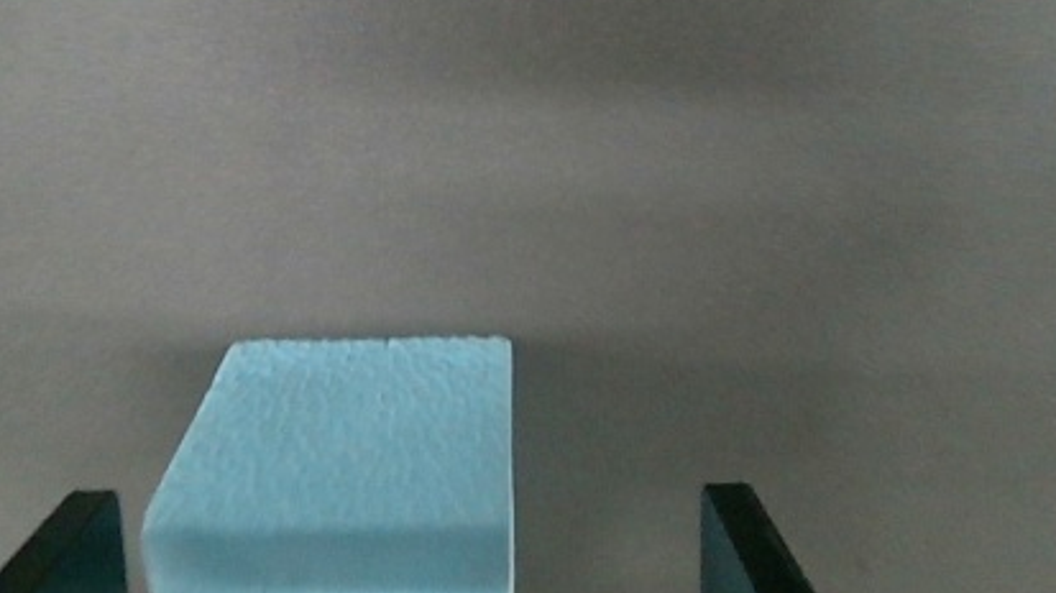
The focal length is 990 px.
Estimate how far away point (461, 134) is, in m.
0.18
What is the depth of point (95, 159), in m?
0.19
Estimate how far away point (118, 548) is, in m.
0.15
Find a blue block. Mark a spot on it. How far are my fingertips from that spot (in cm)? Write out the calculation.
Where the fingertips would meet: pixel (416, 551), depth ≈ 16.4 cm
Blue block: pixel (336, 538), depth ≈ 14.6 cm
Ahead = object depth − fingertip depth = 14.6 − 16.4 = -1.8 cm
Right of the fingertips ≈ -1.1 cm
Down from the fingertips ≈ -0.9 cm
Total distance = √(ahead² + right² + down²) = √((-1.8)² + (-1.1)² + (-0.9)²) = 2.3 cm
